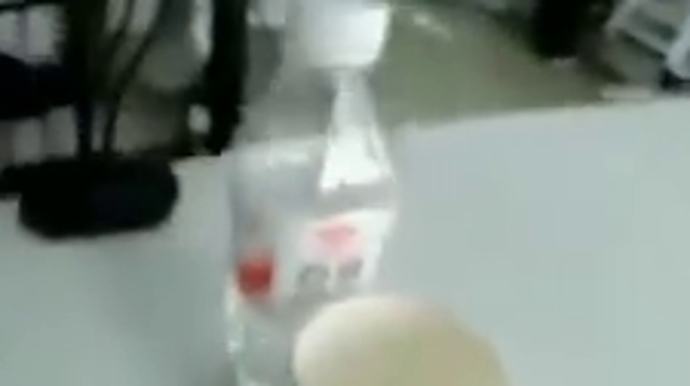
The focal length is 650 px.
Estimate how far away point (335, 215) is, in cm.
21.0
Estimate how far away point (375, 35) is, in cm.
18.7
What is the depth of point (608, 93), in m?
2.88
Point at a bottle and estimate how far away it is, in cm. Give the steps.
Pixel: (314, 203)
Endpoints: (233, 203), (395, 207)
Apparent size = √((395 - 233)² + (207 - 203)²) = 162 px
True size ≈ 5.6 cm
Depth = focal length · true size / apparent size = 650 · 5.6 / 162 = 22.5 cm
